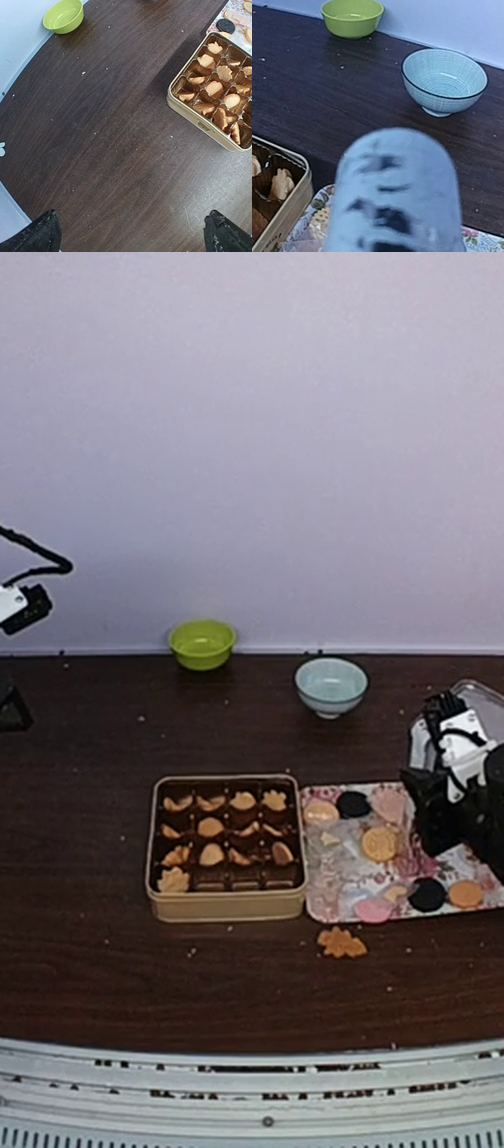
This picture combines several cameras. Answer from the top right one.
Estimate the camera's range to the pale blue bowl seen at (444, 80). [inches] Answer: 17.3
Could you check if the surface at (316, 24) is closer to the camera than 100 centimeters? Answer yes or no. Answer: yes
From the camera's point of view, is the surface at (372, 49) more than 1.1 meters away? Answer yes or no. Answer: no
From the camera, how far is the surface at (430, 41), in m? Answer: 0.583
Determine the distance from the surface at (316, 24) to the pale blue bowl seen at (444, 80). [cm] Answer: 30.4
